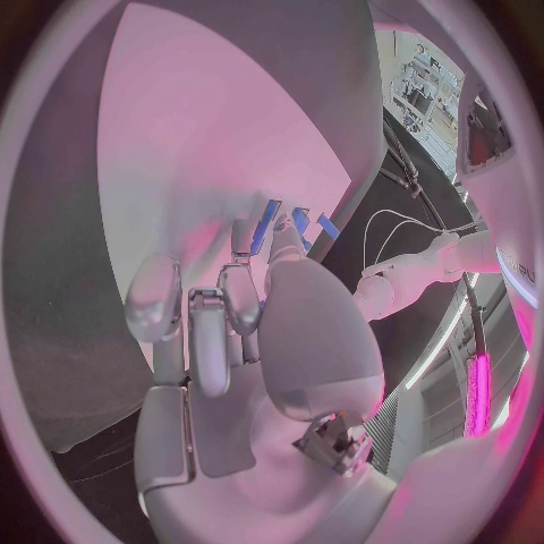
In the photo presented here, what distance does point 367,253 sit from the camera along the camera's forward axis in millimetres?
642

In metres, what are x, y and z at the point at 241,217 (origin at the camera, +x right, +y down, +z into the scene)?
(-0.021, -0.038, 0.128)

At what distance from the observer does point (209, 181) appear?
0.086 m

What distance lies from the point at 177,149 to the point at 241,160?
0.045m

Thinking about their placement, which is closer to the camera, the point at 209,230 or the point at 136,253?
the point at 136,253

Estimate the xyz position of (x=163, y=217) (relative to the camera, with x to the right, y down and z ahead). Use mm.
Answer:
(-62, -26, 77)

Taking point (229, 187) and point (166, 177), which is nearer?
point (166, 177)

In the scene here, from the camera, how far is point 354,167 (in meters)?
0.255

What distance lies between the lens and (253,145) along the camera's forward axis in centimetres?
9.1

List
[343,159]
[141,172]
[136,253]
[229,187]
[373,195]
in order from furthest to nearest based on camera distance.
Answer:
1. [373,195]
2. [343,159]
3. [229,187]
4. [136,253]
5. [141,172]

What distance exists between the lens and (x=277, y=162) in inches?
4.55

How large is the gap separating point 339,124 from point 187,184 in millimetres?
179

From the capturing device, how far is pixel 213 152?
0.076 metres

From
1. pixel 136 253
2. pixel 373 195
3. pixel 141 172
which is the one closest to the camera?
pixel 141 172

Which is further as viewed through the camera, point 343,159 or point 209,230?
point 343,159

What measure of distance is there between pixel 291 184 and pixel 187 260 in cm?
11.7

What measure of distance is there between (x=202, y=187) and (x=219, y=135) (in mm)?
28

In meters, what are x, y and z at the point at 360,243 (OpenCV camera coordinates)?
(0.456, -0.109, 0.653)

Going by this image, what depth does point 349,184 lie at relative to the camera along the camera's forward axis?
30.0 centimetres

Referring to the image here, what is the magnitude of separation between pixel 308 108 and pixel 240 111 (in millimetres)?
69

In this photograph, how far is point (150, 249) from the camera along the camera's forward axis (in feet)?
0.269

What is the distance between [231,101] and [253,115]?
0.018m

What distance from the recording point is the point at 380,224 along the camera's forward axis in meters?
0.581
